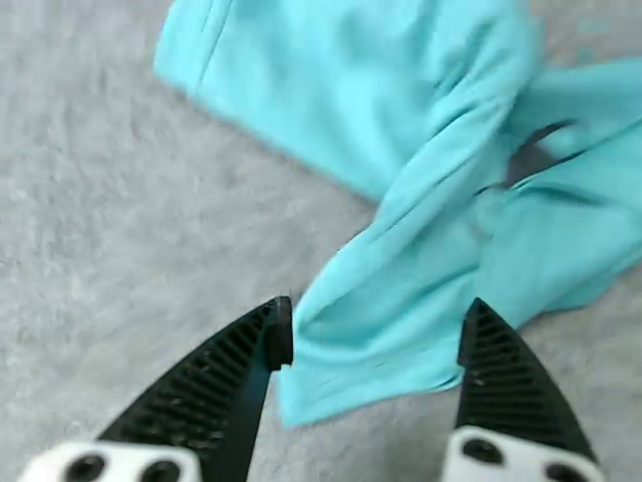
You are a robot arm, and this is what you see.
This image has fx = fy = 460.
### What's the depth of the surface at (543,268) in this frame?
About 0.207 m

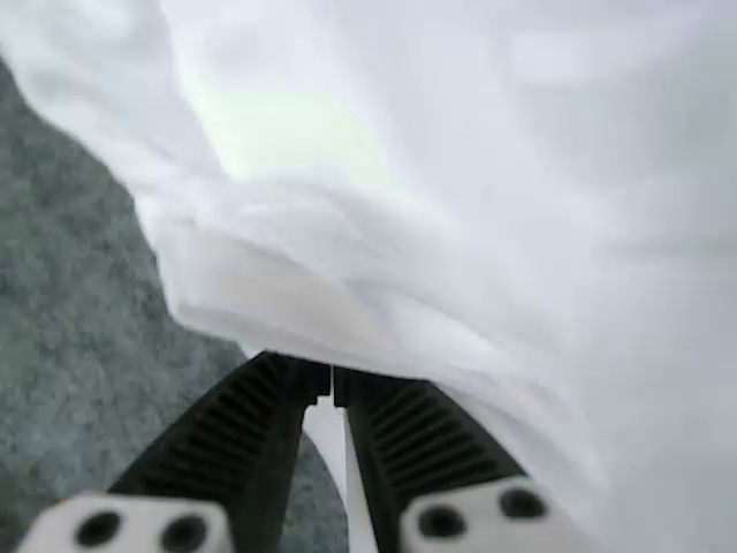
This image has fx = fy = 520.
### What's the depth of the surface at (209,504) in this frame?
About 0.077 m

